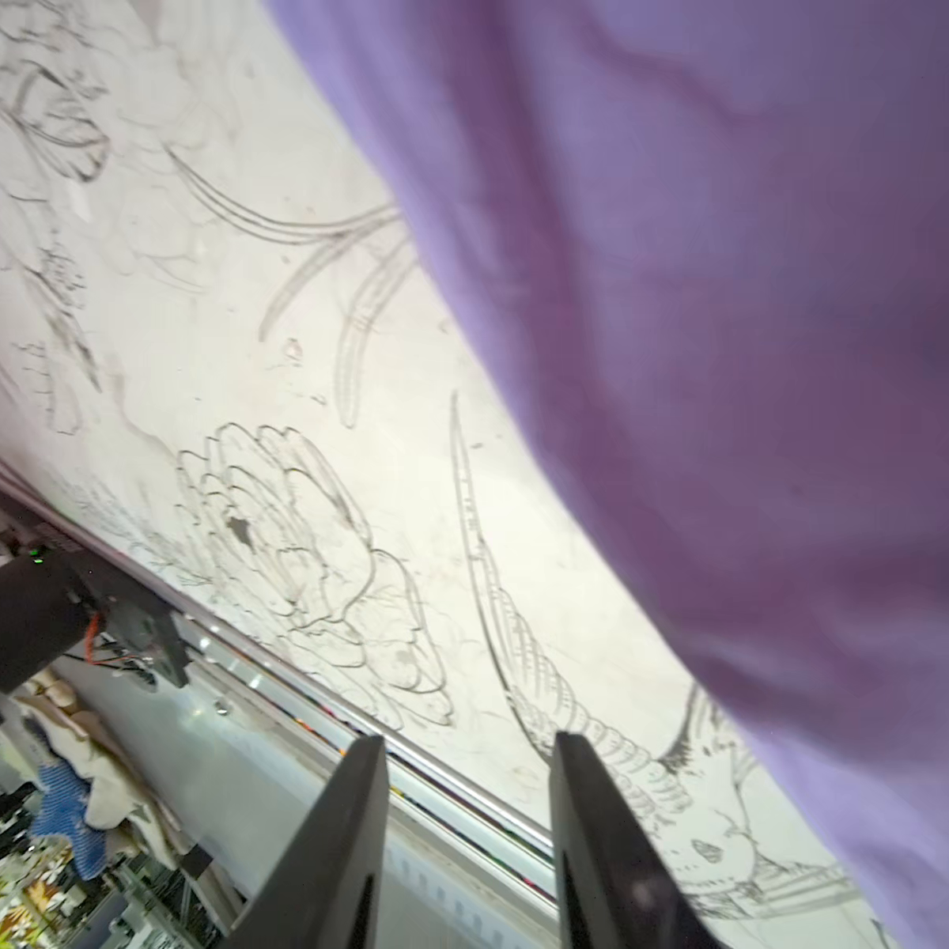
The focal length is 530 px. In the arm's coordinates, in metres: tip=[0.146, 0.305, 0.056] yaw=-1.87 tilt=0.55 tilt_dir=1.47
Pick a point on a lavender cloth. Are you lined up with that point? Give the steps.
Lavender cloth: pixel (830, 255)
Where the gripper would land: (577, 586)
Offset right in the image: about 0.030 m
Offset up in the image: about 0.077 m
Image right, in the arm's axes = (cos(yaw), sin(yaw)) = (cos(-1.87), sin(-1.87)) = (-0.295, -0.956)
Image up, in the arm's axes = (-sin(yaw), cos(yaw)) = (0.956, -0.295)
Move = offset right * image right + offset up * image up = 0.030 * (-0.295, -0.956) + 0.077 * (0.956, -0.295) = (0.065, -0.051) m
Target = tip + move = (0.146, 0.305) + (0.065, -0.051) = (0.211, 0.254) m
Distance to move = sqrt(0.065^2 + (-0.051)^2) = 0.083 m
Lined up (within 0.02 m)? 0.083 >= 0.02, so no
